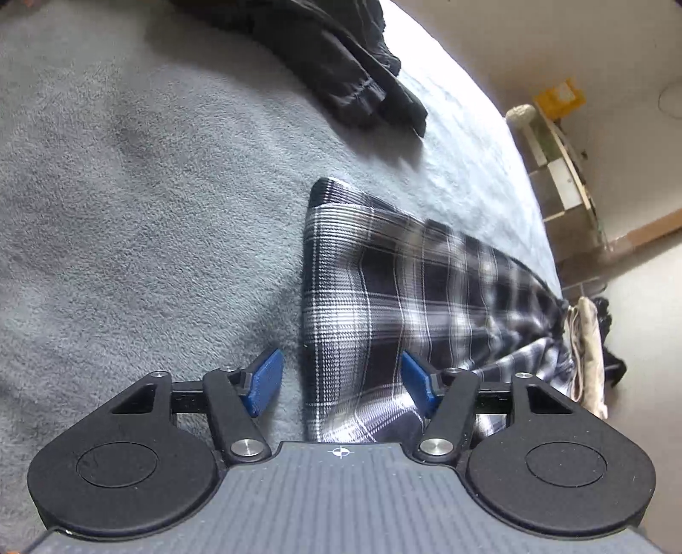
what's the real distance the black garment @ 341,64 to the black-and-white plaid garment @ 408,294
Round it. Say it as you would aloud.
nineteen centimetres

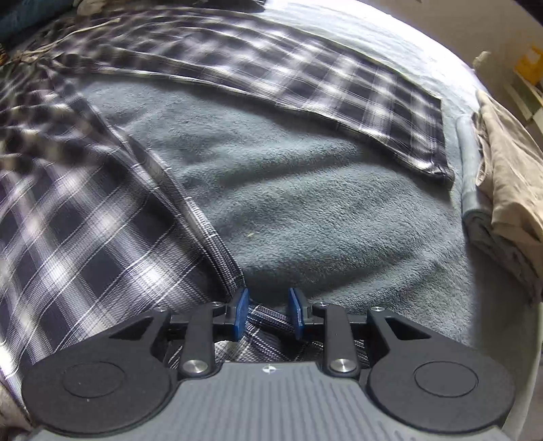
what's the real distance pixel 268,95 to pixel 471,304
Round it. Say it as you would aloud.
thirty-one centimetres

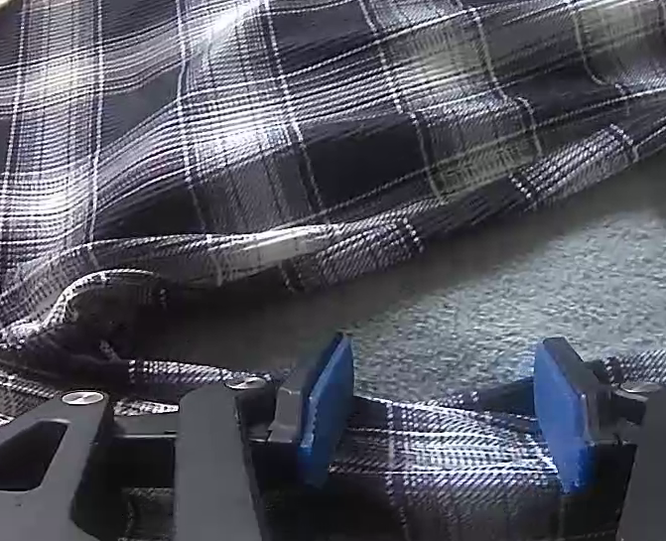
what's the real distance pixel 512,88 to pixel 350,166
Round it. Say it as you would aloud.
six centimetres

